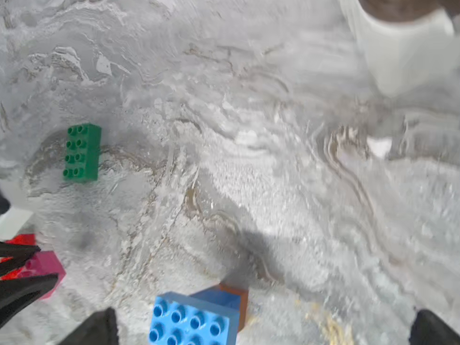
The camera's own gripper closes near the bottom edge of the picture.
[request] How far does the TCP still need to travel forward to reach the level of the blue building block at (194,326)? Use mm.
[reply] around 86 mm
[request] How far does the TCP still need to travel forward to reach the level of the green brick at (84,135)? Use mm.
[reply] around 280 mm
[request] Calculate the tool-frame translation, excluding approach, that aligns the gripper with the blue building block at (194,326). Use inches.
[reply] left by 2.0 in and down by 4.6 in
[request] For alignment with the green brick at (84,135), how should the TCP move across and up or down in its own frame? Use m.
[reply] left by 0.216 m and down by 0.065 m
